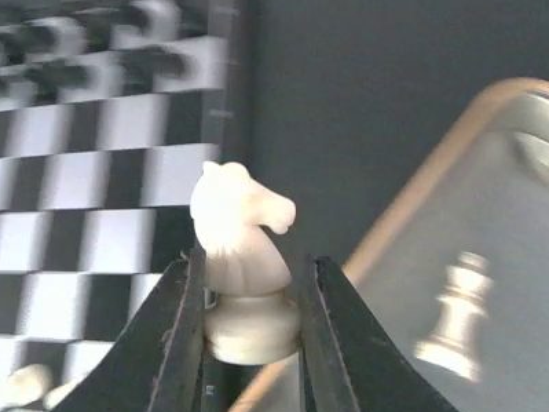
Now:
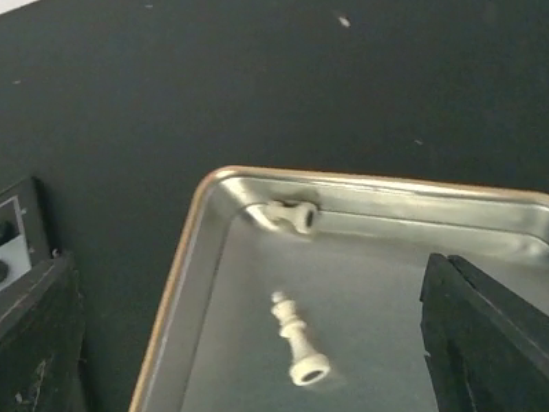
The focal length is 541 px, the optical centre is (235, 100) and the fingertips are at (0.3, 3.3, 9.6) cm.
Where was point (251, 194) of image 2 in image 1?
[535, 121]
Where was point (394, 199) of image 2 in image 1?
out of view
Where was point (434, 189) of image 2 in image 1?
out of view
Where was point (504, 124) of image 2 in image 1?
out of view
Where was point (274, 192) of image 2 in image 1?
out of view
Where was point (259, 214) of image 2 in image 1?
[533, 150]
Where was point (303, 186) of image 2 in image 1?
out of view
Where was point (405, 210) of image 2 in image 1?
out of view
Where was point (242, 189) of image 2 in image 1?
[531, 111]
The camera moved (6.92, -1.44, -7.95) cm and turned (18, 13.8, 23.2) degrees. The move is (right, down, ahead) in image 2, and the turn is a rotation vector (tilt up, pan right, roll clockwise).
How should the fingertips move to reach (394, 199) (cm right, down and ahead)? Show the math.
Same point in image 1: out of view, so can't triangulate
Depth by eye ~ 27.3 cm
Right of the camera = (x - centre x) * depth / focal length = (394 - 235) * 27.3 / 541 = 8.0 cm
Down from the camera = (y - centre y) * depth / focal length = (199 - 100) * 27.3 / 541 = 5.0 cm
From the fingertips = (right, down, depth) - fingertips = (8.0, 5.0, 27.3) - (0.3, 3.3, 9.6) = (7.7, 1.7, 17.7) cm
Between the fingers? no
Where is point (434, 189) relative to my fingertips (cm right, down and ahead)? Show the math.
Same point in image 1: out of view, so can't triangulate
Depth by eye ~ 25.1 cm
Right of the camera = (x - centre x) * depth / focal length = (434 - 235) * 25.1 / 541 = 9.2 cm
Down from the camera = (y - centre y) * depth / focal length = (189 - 100) * 25.1 / 541 = 4.1 cm
From the fingertips = (right, down, depth) - fingertips = (9.2, 4.1, 25.1) - (0.3, 3.3, 9.6) = (8.9, 0.8, 15.5) cm
Between the fingers? no
